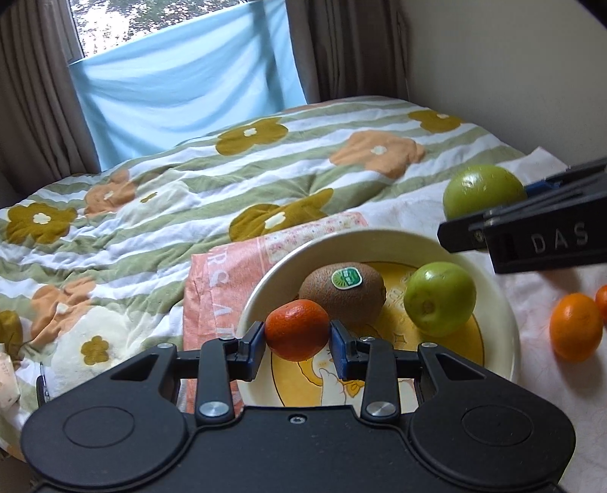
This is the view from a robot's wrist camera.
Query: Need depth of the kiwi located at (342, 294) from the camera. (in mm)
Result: About 190 mm.
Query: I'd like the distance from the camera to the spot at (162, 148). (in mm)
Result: About 1245 mm.
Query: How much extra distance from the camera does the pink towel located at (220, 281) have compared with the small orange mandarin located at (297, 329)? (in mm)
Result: About 128 mm.
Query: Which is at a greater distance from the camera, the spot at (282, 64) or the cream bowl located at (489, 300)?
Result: The spot at (282, 64).
